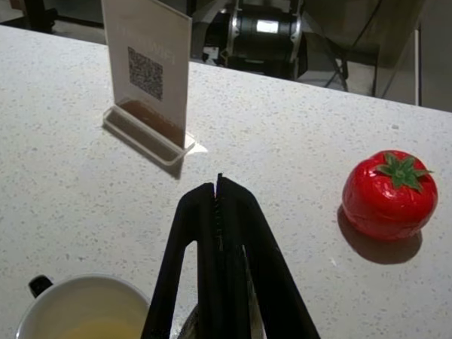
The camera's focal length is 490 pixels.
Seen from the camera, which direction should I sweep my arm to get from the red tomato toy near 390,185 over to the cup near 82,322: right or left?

Left

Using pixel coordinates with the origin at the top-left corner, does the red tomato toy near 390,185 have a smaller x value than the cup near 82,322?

No

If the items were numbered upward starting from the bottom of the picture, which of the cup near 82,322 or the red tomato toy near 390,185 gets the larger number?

The red tomato toy

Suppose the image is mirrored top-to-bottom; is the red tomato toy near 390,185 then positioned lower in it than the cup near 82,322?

Yes

